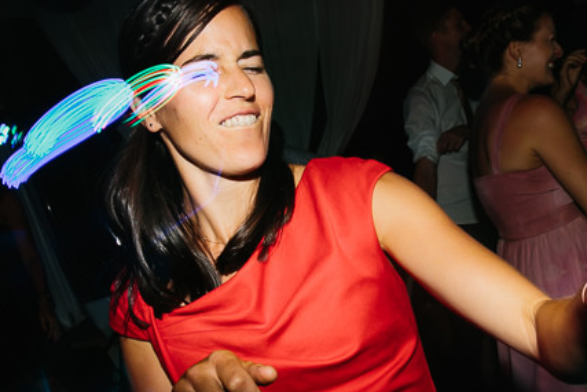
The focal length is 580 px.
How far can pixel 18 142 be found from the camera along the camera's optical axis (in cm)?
760

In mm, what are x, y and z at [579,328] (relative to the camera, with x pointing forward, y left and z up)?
(936, -493, -227)

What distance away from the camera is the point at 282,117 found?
7583 millimetres

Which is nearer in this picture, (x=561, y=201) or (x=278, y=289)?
(x=278, y=289)

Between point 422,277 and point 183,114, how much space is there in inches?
29.6

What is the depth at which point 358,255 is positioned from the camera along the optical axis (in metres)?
1.42

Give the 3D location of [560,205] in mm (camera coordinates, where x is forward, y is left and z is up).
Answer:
(2797, -1349, -45)

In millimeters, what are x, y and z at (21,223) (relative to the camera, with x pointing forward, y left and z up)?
(4870, 2090, -230)

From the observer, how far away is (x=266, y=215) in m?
1.55

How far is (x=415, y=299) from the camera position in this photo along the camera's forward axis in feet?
15.9

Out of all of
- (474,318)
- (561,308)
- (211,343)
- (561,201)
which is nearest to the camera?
(561,308)

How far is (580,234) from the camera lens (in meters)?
2.78

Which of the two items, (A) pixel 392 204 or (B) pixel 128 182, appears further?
(B) pixel 128 182

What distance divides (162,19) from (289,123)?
6042mm

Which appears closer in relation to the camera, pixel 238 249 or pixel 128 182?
pixel 238 249

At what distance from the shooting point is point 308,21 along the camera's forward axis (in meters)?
7.55

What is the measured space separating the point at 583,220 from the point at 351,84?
484 centimetres

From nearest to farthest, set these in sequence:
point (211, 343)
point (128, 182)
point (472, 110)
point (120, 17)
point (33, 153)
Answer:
point (211, 343)
point (128, 182)
point (33, 153)
point (472, 110)
point (120, 17)

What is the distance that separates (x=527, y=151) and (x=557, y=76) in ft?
4.49

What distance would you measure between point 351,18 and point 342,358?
21.6 feet

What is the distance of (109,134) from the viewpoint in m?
6.88

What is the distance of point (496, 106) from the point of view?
289 centimetres

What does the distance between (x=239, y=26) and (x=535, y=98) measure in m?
1.70
